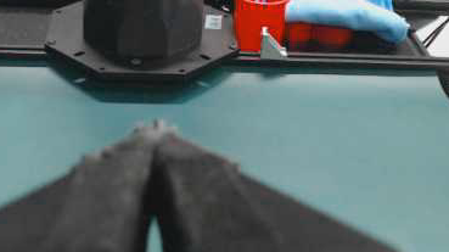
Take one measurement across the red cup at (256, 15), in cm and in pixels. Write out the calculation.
True size ≈ 6.4 cm
Edge pixels: (233, 15), (285, 15)
Size in pixels = 285 − 233 = 52 px
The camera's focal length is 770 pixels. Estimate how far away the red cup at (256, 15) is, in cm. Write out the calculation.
Depth = focal length × true size ÷ size in pixels = 770 × 6.4 ÷ 52 = 94.8 cm
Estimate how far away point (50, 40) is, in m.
0.896
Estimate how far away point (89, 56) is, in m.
0.866
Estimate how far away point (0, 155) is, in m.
0.716
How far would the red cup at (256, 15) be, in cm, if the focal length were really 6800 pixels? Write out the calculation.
Depth = focal length × true size ÷ size in pixels = 6800 × 6.4 ÷ 52 = 836.9 cm
